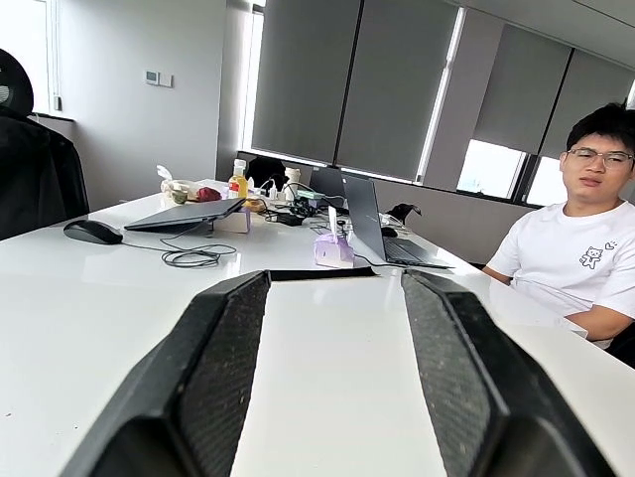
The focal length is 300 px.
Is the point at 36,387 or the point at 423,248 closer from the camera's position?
the point at 36,387

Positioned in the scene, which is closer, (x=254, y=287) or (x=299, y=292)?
(x=254, y=287)

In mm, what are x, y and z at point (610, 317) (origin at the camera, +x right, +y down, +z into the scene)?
(747, 156, 790)

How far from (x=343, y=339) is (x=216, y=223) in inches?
22.83

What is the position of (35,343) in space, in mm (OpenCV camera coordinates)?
(-304, 88, 310)

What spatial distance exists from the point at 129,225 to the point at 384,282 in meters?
0.620

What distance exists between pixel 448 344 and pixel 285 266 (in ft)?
2.024

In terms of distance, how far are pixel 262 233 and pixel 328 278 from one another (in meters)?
0.345

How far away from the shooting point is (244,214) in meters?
0.855

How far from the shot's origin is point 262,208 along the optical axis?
1.187 metres

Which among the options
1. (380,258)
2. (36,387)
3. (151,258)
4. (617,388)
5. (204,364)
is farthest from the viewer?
(380,258)

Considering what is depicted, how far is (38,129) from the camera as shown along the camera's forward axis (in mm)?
614

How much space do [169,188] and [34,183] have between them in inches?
21.03

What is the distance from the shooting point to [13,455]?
203mm

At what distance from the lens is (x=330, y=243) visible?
2.375ft

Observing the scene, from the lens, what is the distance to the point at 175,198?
1.064 metres

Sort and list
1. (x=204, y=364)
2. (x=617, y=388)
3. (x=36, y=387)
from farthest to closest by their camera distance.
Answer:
(x=617, y=388) → (x=36, y=387) → (x=204, y=364)

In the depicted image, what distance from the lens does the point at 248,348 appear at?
0.269ft

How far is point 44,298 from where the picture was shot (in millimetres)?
389

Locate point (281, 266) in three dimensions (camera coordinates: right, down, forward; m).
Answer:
(-0.103, 0.019, 0.667)

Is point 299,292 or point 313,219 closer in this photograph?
point 299,292

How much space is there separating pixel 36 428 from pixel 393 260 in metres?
0.775

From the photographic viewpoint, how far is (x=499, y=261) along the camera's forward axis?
109.8cm
